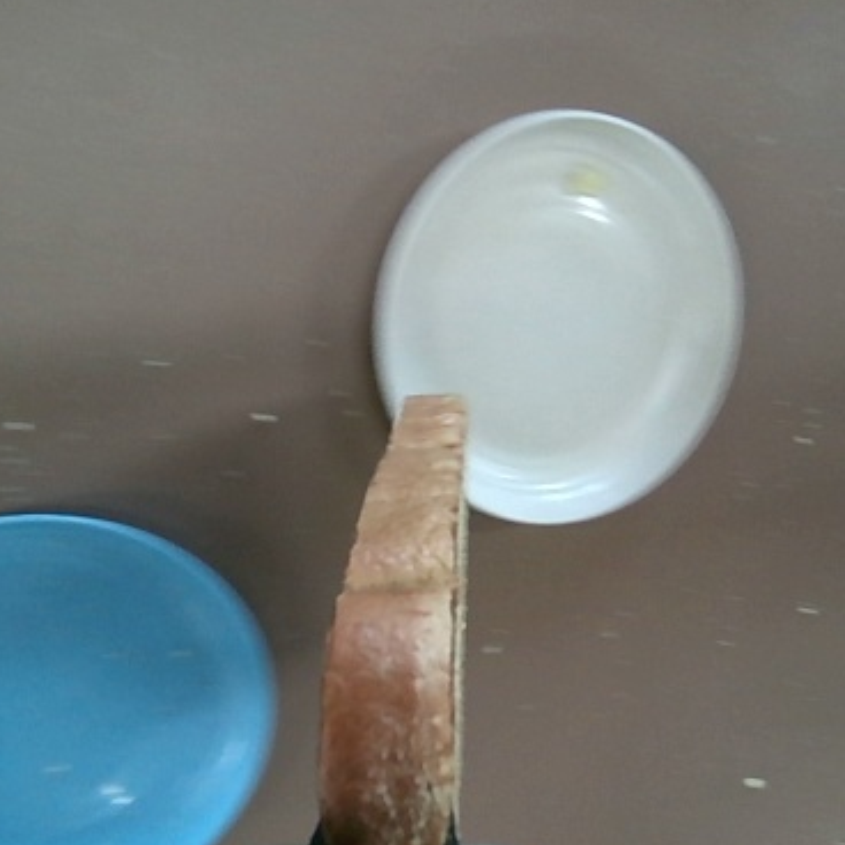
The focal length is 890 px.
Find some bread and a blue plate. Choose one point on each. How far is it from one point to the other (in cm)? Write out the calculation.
Bread: pixel (391, 671), depth ≈ 12.4 cm
Blue plate: pixel (14, 712), depth ≈ 39.0 cm
Difference in the image plane ≈ 19.9 cm
Depth difference = 39.0 - 12.4 = 26.6 cm
Distance = √(difference in the image plane² + depth difference²) = √(19.9² + 26.6²) = 33.2 cm
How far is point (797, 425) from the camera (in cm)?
53.8
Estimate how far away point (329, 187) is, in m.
0.394
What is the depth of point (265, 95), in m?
0.374
